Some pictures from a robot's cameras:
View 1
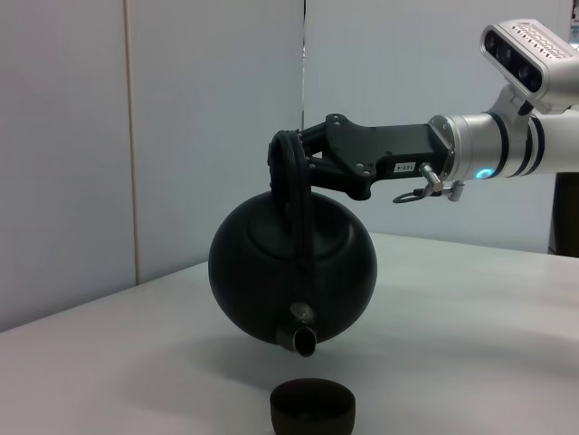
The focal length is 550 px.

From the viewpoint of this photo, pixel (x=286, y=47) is 0.88m away.
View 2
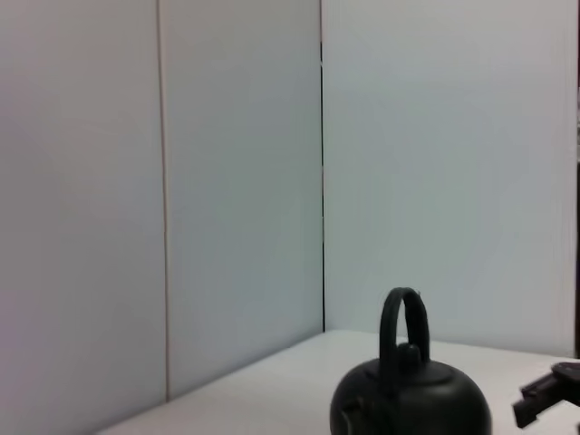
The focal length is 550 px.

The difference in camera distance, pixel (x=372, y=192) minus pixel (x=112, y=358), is 0.36m.
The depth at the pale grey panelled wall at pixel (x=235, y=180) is 0.77m.
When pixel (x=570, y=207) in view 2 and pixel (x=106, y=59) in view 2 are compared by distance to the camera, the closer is pixel (x=106, y=59) in view 2.
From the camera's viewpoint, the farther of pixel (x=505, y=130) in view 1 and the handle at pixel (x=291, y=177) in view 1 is pixel (x=505, y=130) in view 1.
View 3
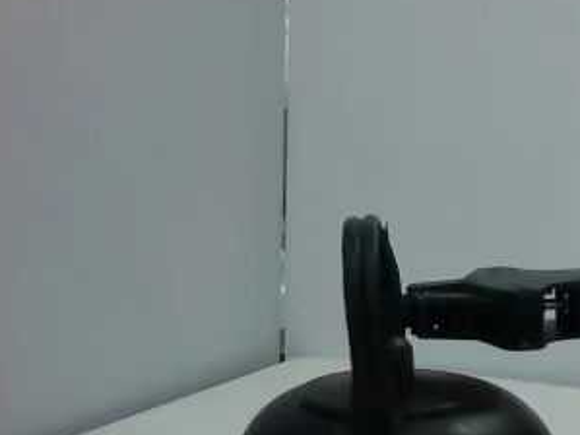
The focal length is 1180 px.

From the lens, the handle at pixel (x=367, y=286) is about 0.42m away.
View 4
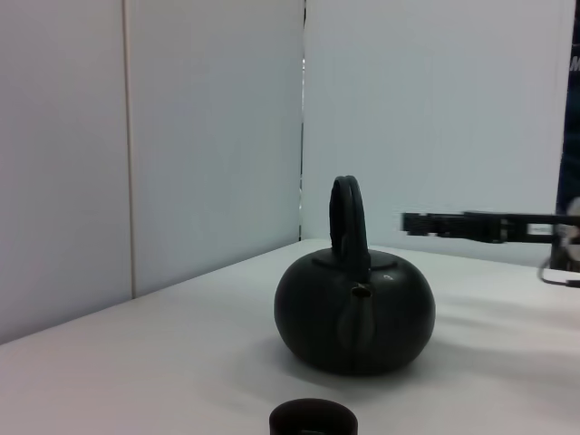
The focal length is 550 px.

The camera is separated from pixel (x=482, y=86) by 0.81m.
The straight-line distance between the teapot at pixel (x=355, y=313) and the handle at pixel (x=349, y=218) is 0.07m.
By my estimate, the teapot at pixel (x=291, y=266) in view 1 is 0.36m from the camera.
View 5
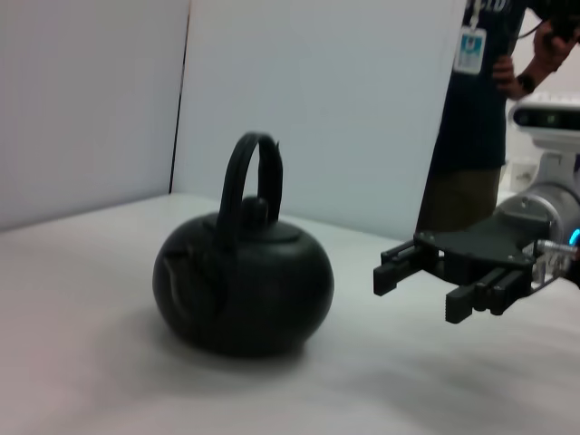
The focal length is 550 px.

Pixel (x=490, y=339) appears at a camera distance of 0.50m.
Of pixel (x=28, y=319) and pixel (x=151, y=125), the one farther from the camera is pixel (x=151, y=125).
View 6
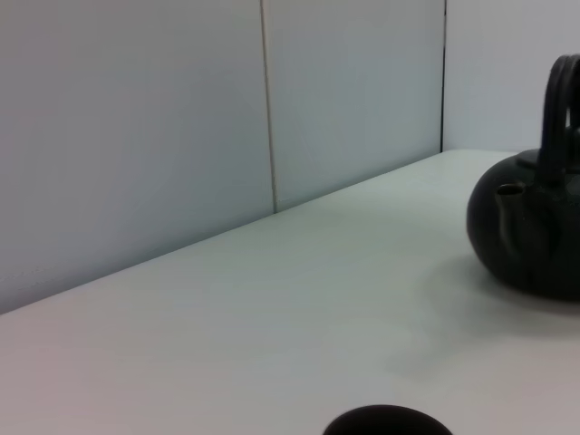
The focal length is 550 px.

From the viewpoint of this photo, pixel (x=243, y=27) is 0.54m away.
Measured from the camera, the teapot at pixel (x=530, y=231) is 0.33m away.
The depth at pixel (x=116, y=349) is 0.35m.
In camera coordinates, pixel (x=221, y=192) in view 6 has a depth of 0.56m.
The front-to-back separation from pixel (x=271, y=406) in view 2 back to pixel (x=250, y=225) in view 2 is 0.16m.
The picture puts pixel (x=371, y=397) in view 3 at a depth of 0.41m.
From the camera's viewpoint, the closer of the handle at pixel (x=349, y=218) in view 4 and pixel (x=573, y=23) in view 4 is the handle at pixel (x=349, y=218) in view 4.
